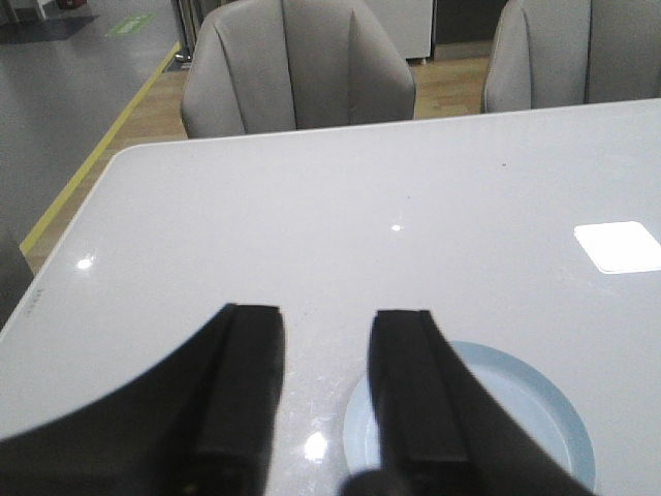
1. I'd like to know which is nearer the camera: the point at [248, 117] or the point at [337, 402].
the point at [337, 402]
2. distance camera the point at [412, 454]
7.0 centimetres
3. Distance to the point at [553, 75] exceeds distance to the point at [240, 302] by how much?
46.8 centimetres
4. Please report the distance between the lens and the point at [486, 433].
7.5 centimetres
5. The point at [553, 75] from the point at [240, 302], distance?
81.3 centimetres
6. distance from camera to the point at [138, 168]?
81.5 centimetres
